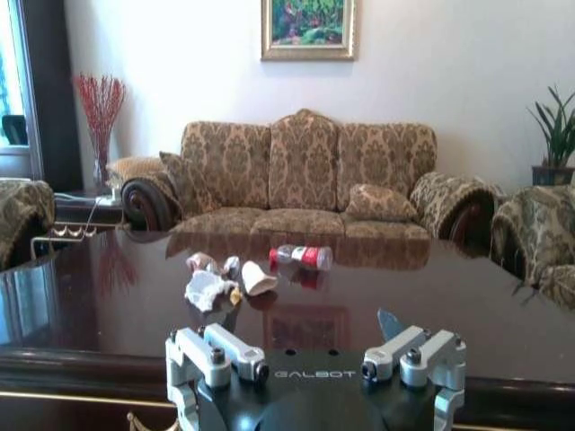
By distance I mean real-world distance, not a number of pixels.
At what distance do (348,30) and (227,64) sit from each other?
3.546ft

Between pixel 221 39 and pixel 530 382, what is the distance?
2.730 meters

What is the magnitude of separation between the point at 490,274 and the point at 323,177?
4.697ft

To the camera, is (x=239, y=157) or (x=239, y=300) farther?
(x=239, y=157)

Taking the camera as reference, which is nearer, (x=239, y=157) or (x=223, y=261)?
(x=223, y=261)

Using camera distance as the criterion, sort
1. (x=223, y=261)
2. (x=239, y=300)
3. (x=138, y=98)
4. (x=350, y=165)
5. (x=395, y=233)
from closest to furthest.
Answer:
(x=239, y=300), (x=223, y=261), (x=395, y=233), (x=350, y=165), (x=138, y=98)

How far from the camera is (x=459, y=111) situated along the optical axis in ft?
8.143

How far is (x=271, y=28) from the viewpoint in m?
2.546

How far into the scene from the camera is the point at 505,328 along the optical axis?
2.373ft

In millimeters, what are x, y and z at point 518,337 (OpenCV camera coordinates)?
(546, 207, 690)

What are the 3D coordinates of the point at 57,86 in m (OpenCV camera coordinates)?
(-2.089, -0.912, 2.620)

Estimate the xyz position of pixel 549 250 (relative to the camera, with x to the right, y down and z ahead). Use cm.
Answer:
(118.4, 10.1, 132.2)

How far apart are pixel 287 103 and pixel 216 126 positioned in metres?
0.645

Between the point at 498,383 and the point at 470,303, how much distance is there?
0.943ft

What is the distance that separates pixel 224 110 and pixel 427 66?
5.903ft

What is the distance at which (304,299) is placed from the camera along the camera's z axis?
0.813 m

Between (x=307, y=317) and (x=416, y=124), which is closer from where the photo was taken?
(x=307, y=317)

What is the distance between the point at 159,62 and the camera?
268.3 centimetres

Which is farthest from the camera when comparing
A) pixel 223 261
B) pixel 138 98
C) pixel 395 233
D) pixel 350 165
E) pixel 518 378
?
pixel 138 98

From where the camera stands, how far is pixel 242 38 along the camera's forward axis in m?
2.591

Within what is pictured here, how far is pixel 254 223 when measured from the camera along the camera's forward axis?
1877 millimetres

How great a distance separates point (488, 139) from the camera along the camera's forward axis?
2480 mm

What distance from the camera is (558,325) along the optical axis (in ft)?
2.449
